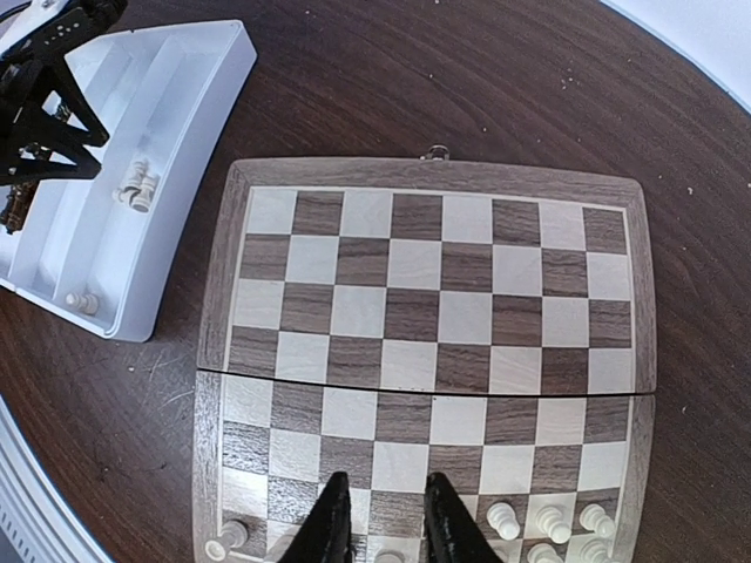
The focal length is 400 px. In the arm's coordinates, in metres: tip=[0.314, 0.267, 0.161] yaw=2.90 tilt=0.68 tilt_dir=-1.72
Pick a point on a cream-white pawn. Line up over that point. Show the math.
Cream-white pawn: pixel (232, 536)
Where the gripper would land: (403, 433)
Error right in the picture ~ -0.101 m
Error up in the picture ~ -0.068 m
Picture right, in the arm's axes = (cos(yaw), sin(yaw)) = (cos(2.90), sin(2.90)) = (-0.971, 0.239)
Picture up, in the arm's axes = (-sin(yaw), cos(yaw)) = (-0.239, -0.971)
Move = error right * picture right + error up * picture up = -0.101 * (-0.971, 0.239) + (-0.068) * (-0.239, -0.971) = (0.114, 0.042) m
New position = tip + move = (0.314, 0.267) + (0.114, 0.042) = (0.428, 0.309) m
Distance to move = sqrt(0.114**2 + 0.042**2) = 0.121 m
Lined up already (within 0.02 m)? 0.121 >= 0.02, so no
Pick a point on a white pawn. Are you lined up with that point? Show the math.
White pawn: pixel (501, 516)
Where the gripper would land: (403, 433)
Error right in the picture ~ 0.054 m
Error up in the picture ~ -0.049 m
Picture right, in the arm's axes = (cos(yaw), sin(yaw)) = (cos(2.90), sin(2.90)) = (-0.971, 0.239)
Picture up, in the arm's axes = (-sin(yaw), cos(yaw)) = (-0.239, -0.971)
Move = error right * picture right + error up * picture up = 0.054 * (-0.971, 0.239) + (-0.049) * (-0.239, -0.971) = (-0.041, 0.060) m
New position = tip + move = (0.314, 0.267) + (-0.041, 0.060) = (0.273, 0.327) m
Distance to move = sqrt((-0.041)**2 + 0.060**2) = 0.073 m
Lined up (within 0.02 m)? 0.073 >= 0.02, so no
